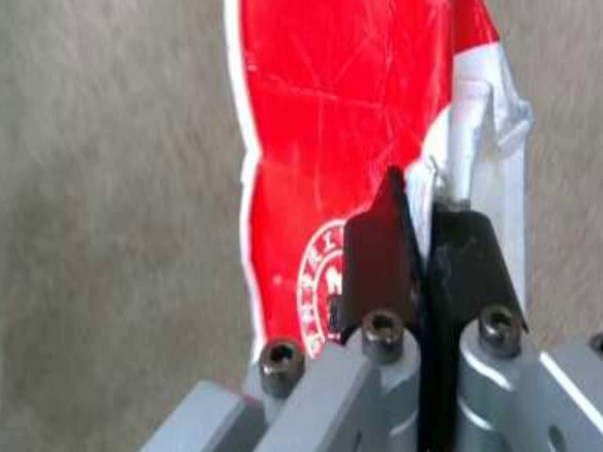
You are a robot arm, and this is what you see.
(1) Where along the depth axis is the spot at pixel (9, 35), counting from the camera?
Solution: The spot at pixel (9, 35) sits about 0.512 metres away.
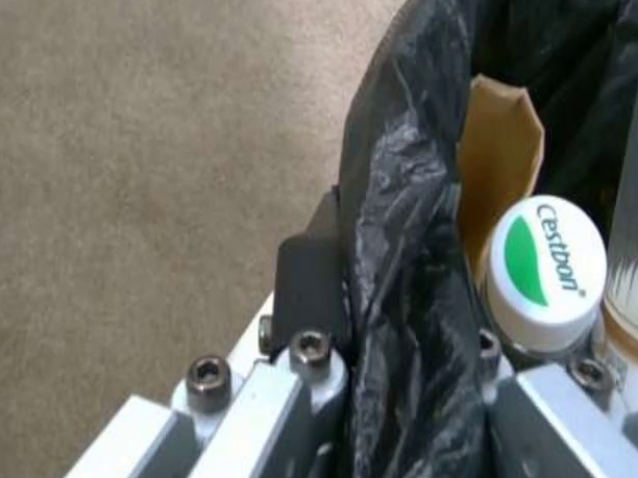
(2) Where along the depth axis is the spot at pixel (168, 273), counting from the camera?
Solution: The spot at pixel (168, 273) sits about 0.484 metres away.
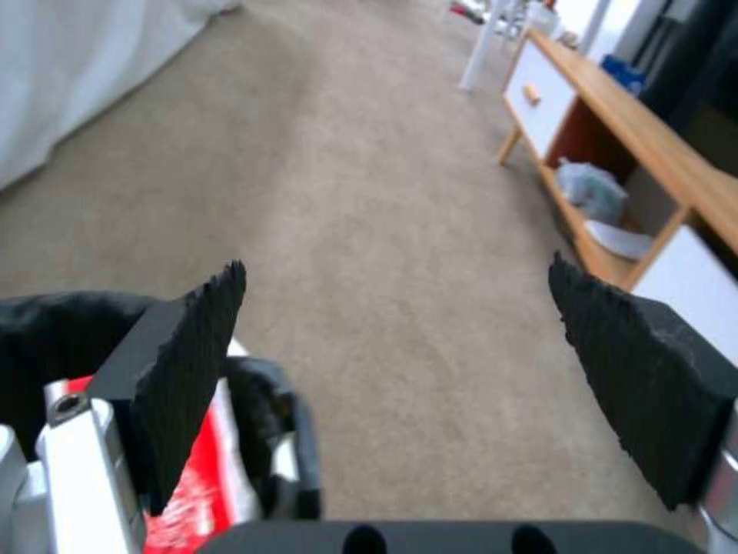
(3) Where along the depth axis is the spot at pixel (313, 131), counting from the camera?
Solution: The spot at pixel (313, 131) sits about 1.201 metres away.
